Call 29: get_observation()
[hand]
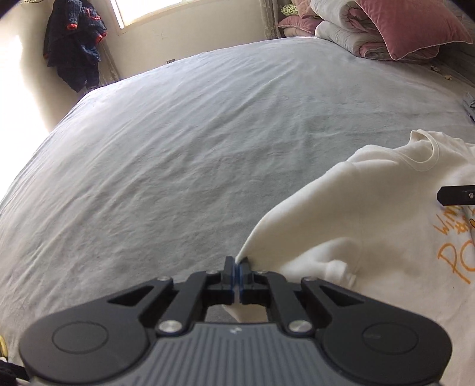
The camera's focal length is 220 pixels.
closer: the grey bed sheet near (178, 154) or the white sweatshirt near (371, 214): white sweatshirt
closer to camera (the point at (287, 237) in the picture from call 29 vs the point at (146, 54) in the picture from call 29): point at (287, 237) in the picture from call 29
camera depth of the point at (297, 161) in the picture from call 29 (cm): 27.0
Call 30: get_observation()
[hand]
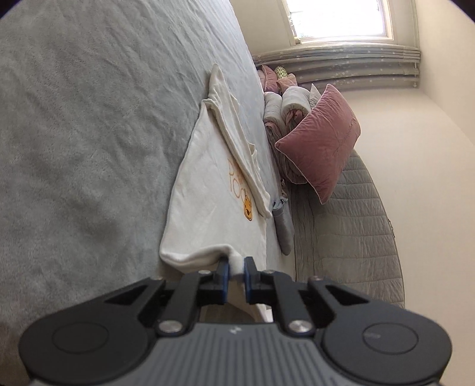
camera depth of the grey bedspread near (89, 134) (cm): 10.3
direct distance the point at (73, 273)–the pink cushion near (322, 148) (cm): 110.8
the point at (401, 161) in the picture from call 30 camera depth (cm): 142.0
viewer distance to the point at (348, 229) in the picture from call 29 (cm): 15.3
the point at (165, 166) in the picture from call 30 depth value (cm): 18.4
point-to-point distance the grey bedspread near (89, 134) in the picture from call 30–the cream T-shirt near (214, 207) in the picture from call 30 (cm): 18.2
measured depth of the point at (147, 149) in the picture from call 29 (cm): 37.0
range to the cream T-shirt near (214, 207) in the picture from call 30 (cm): 27.0
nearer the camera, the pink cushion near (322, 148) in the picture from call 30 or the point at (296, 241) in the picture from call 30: pink cushion near (322, 148) in the picture from call 30
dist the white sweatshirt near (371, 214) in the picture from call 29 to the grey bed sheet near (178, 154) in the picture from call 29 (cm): 27.9
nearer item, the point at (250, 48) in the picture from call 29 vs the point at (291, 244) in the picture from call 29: point at (291, 244) in the picture from call 29
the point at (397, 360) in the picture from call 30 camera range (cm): 3.6
